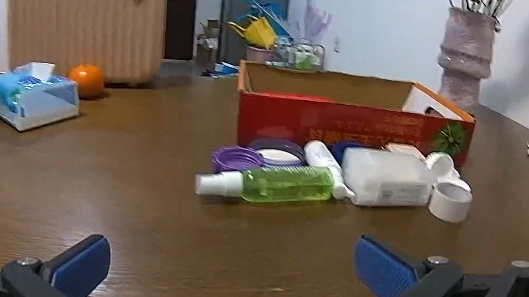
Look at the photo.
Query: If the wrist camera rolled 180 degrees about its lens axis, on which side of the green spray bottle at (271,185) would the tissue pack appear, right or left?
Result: right
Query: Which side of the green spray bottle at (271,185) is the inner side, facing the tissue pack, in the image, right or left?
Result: left
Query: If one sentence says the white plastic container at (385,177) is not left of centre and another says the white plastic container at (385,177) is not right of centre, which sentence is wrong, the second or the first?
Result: the second
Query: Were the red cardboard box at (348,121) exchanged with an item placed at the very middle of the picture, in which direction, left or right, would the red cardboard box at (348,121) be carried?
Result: left
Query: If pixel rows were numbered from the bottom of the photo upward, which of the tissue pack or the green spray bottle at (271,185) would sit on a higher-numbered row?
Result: the tissue pack
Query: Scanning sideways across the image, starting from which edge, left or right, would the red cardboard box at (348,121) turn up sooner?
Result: right
